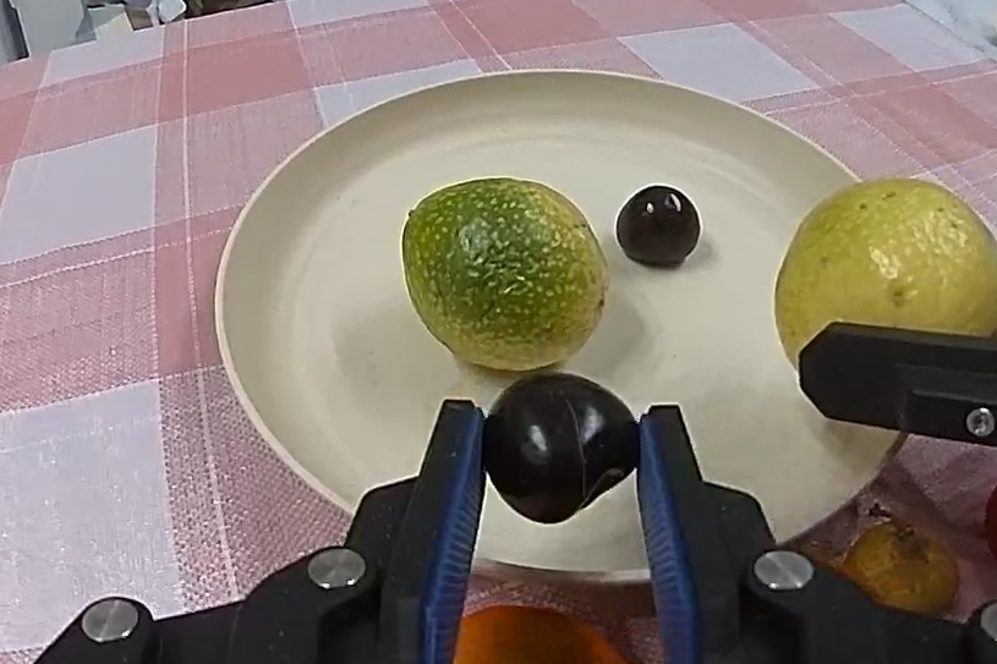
- How far is the green citrus at 504,274 from me, looking through this camera (inches)? Return JSON.
- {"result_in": 6.9}
- Give me the direct distance from the cream plate at 337,247 to the green citrus at 504,274. Use inches. Return JSON.
- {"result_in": 3.2}
- In three-dimensional space, how far apart are the large yellow citrus at 893,272 and the small dark plum at 657,225 (inches)? Return JSON.
- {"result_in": 3.8}
- Depth-wise, which is further back, the large yellow citrus at 893,272 or the cream plate? Return JSON.
- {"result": "cream plate"}
- Camera-to-small yellow-orange fruit range (inches)? Return JSON.
- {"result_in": 5.4}
- What's the grasp width for the small dark plum (inches)? Return JSON.
- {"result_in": 1.0}
